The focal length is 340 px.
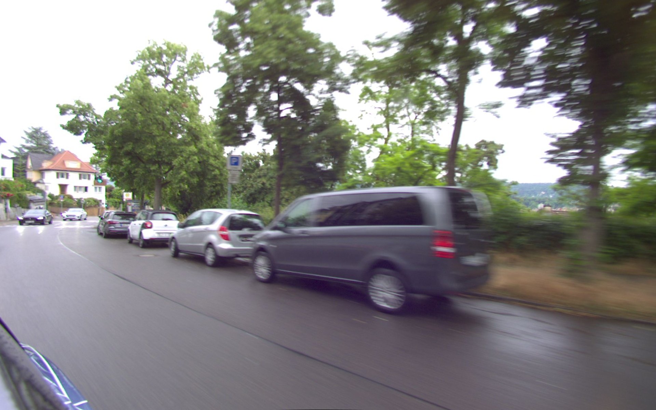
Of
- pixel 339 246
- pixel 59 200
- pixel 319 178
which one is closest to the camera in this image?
pixel 339 246

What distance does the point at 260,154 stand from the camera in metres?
26.9

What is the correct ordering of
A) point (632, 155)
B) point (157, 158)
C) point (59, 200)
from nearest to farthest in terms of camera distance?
point (632, 155) → point (157, 158) → point (59, 200)

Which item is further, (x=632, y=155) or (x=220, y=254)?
(x=632, y=155)

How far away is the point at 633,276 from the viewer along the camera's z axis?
6669mm

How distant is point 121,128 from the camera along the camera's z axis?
2017cm

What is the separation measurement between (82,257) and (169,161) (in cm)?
1246

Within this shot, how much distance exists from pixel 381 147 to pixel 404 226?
15.6 metres

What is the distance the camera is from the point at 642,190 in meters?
14.5

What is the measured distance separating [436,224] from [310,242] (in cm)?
239

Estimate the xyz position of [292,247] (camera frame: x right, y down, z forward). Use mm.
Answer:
(-584, 813, 6518)

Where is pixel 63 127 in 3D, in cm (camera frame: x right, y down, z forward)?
(-1573, -448, 2064)

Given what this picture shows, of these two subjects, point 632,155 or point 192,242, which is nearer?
point 192,242

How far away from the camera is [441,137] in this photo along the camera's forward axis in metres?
27.1

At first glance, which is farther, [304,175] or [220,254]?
[304,175]

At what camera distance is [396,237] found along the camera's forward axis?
4975mm

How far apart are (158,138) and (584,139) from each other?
20878 millimetres

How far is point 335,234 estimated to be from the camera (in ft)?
18.8

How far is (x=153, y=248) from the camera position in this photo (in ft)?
44.5

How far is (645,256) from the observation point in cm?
828

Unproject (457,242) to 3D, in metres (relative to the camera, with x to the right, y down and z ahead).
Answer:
(1.78, 0.50, 4.51)

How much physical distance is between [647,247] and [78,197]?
92587 millimetres

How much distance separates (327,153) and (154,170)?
15660 millimetres
